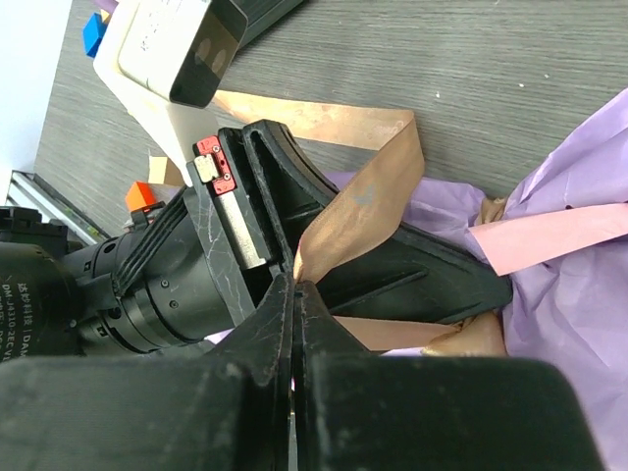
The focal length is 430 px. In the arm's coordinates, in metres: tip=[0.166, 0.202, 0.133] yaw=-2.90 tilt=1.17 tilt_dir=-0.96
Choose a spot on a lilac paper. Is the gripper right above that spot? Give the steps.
Lilac paper: pixel (611, 313)
Where the gripper would land: (341, 287)
Error right in the picture ≈ 0.083 m
Error up in the picture ≈ -0.010 m
Picture right, in the arm's axes = (cos(yaw), sin(yaw)) = (cos(-2.90), sin(-2.90)) = (-0.971, -0.239)
Picture up, in the arm's axes = (-sin(yaw), cos(yaw)) = (0.239, -0.971)
Move = error right * picture right + error up * picture up = 0.083 * (-0.971, -0.239) + (-0.010) * (0.239, -0.971) = (-0.083, -0.010) m
New position = tip + move = (0.166, 0.202) + (-0.083, -0.010) = (0.083, 0.192) m
Length of the move = sqrt((-0.083)^2 + (-0.010)^2) = 0.084 m
Lined up (within 0.02 m)? 0.084 >= 0.02, so no
